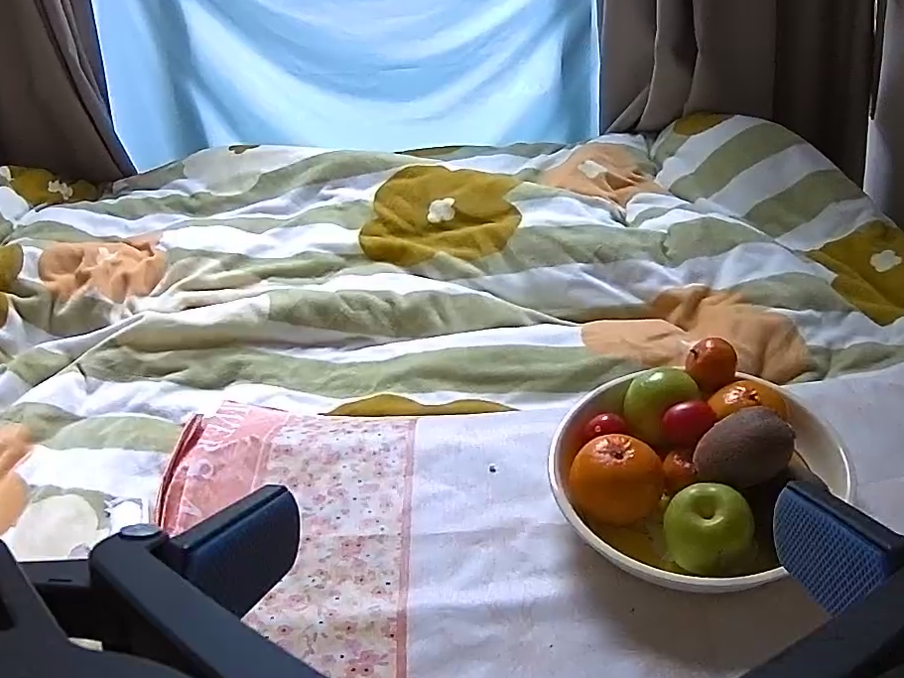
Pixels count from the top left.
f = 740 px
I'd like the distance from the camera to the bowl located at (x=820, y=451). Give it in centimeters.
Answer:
48 cm
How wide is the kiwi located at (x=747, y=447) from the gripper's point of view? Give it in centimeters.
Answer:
4 cm
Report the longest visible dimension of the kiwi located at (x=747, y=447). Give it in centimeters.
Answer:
6 cm
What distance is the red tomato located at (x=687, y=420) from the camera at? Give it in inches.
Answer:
18 in
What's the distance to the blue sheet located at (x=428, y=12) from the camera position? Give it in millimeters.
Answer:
1523 mm
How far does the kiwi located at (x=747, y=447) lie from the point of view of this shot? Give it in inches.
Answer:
16 in
